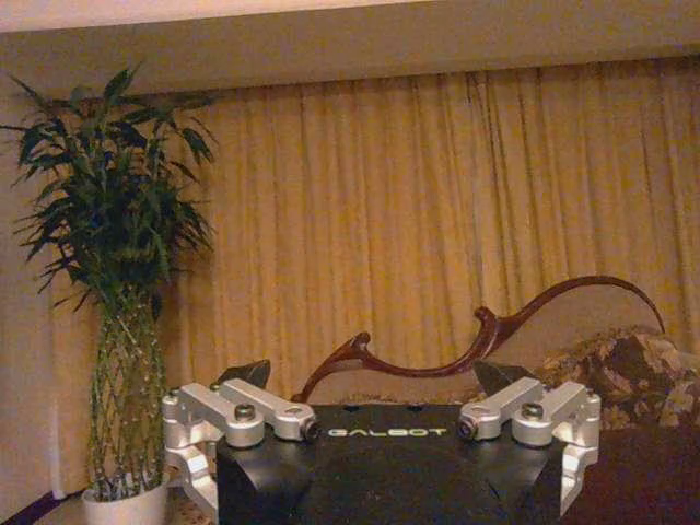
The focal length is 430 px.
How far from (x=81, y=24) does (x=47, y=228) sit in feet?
2.852

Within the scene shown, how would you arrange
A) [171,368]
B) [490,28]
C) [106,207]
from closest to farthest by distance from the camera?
[106,207]
[490,28]
[171,368]

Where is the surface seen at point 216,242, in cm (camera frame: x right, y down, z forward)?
(-79.7, -15.0, 252.9)

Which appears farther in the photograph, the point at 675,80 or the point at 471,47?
the point at 675,80

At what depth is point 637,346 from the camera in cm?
166.4

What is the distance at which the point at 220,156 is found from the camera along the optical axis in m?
2.511

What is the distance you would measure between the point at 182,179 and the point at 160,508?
1.713m

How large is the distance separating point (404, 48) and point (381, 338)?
1.560m

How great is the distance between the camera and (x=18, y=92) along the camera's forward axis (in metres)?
2.296

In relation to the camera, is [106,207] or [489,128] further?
[489,128]

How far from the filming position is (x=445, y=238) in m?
2.497

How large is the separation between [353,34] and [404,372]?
158.4 centimetres

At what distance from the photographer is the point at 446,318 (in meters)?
2.498

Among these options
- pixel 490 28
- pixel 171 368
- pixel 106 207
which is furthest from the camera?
pixel 171 368

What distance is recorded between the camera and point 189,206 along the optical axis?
2.046 meters

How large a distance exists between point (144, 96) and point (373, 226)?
152.7cm

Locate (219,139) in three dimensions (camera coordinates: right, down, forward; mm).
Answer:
(-791, -767, 2566)

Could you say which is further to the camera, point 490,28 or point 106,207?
point 490,28

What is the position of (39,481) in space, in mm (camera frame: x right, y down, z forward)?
(-1700, 1168, 2330)

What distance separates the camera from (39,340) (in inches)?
94.07

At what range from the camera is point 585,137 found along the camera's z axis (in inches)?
100.57

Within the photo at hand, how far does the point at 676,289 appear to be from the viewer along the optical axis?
249.4 cm

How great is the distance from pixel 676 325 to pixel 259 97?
2.803 metres
